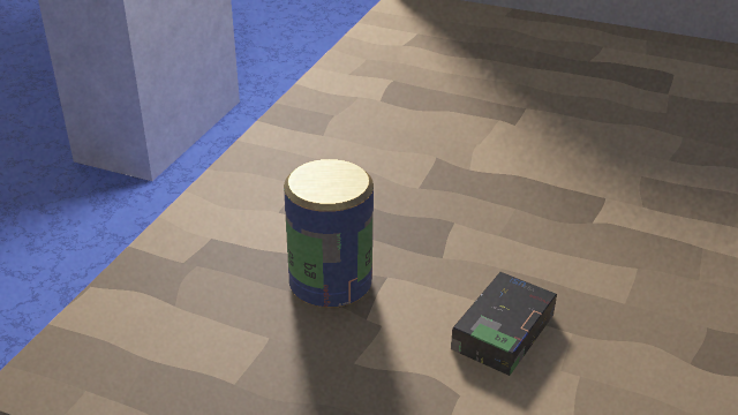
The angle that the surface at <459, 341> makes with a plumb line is 0 degrees.
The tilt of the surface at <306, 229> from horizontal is 90 degrees.
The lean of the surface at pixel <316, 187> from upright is 90 degrees.
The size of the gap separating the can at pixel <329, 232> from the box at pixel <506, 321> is 9.3 centimeters.
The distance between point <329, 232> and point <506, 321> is 16.0 centimeters.
